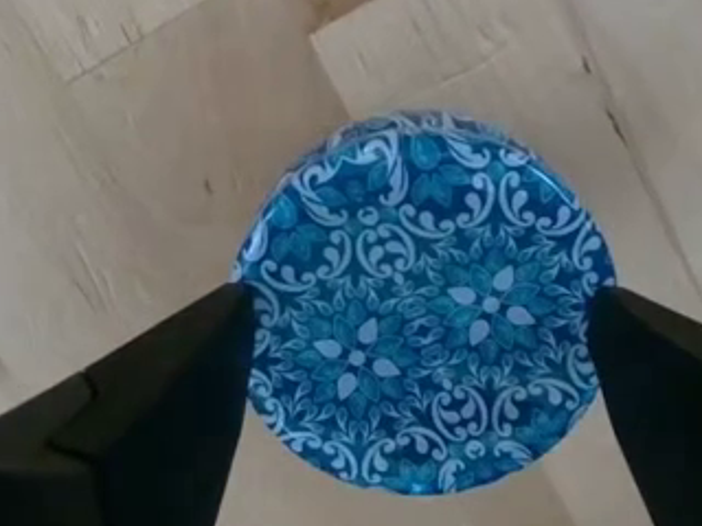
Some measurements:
- From this vantage point, how far off is the blue patterned holder at (426, 307)?
- 4.2 inches
- Report the blue patterned holder at (426, 307)'s offset above or below the gripper's aim line in the gripper's own frame.
- up: 0.1 inches
